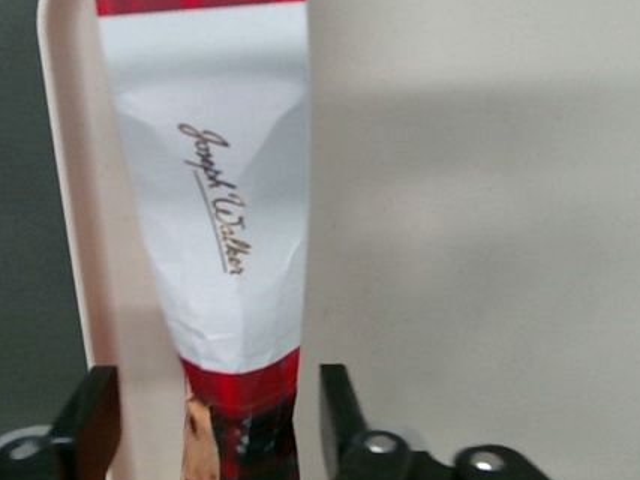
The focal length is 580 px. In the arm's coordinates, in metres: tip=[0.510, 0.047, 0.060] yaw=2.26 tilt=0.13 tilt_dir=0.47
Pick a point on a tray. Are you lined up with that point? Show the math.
Tray: pixel (519, 263)
Going straight down, the gripper lands at: (212, 383)
Gap right in the picture ≈ 0.106 m
Gap up in the picture ≈ 0.012 m
Picture right, in the arm's axes = (cos(yaw), sin(yaw)) = (cos(2.26), sin(2.26)) = (-0.636, 0.772)
Picture up, in the arm's axes = (-sin(yaw), cos(yaw)) = (-0.772, -0.636)
Move = gap right × picture right + gap up × picture up = 0.106 × (-0.636, 0.772) + 0.012 × (-0.772, -0.636) = (-0.077, 0.074) m
New position = tip + move = (0.510, 0.047) + (-0.077, 0.074) = (0.433, 0.121) m
Length of the move = √((-0.077)² + 0.074²) = 0.107 m
Lined up (within 0.02 m)? 0.107 ≥ 0.02, so no
